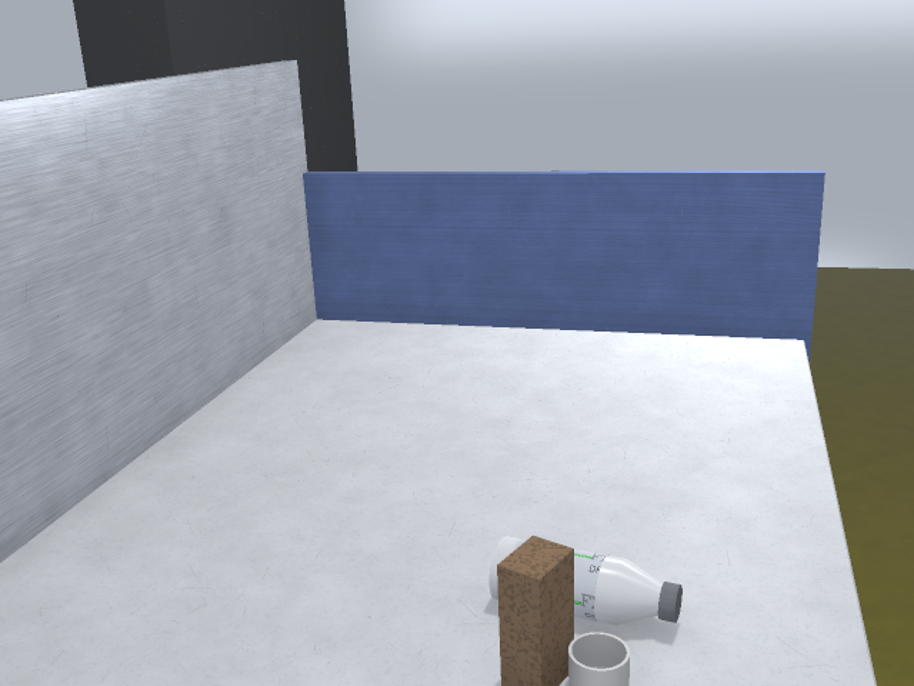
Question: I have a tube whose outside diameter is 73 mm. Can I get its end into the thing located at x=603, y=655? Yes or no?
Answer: no

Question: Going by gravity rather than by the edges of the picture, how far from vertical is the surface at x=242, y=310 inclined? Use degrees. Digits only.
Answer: 0

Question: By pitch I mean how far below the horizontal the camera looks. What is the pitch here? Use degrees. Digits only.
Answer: 19

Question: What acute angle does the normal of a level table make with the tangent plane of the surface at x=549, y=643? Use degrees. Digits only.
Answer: 0

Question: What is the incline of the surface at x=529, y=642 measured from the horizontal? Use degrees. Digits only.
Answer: 90

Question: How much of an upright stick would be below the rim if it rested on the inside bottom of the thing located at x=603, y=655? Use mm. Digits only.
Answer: 29

